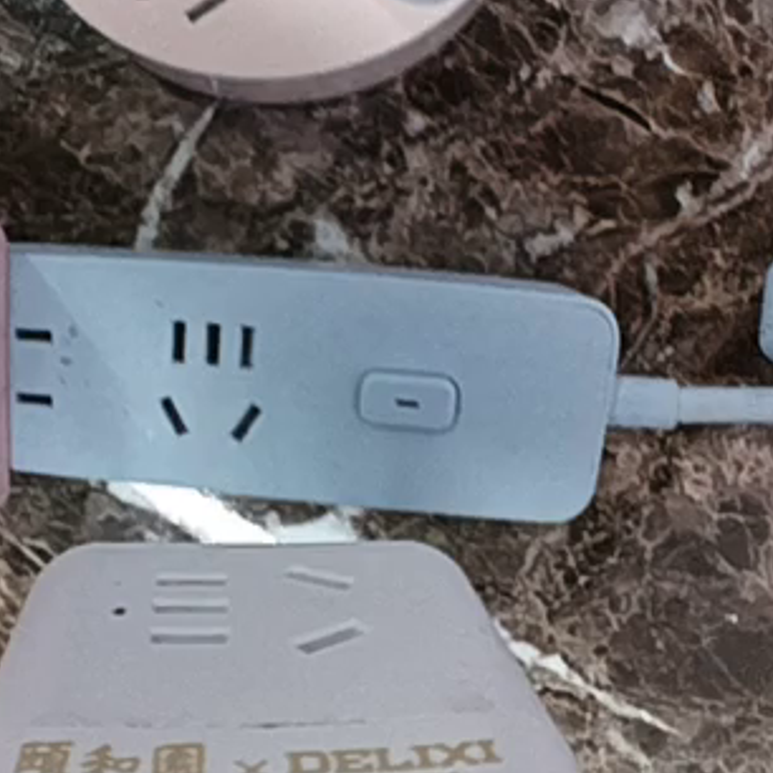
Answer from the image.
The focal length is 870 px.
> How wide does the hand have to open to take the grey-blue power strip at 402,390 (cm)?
around 4.4 cm
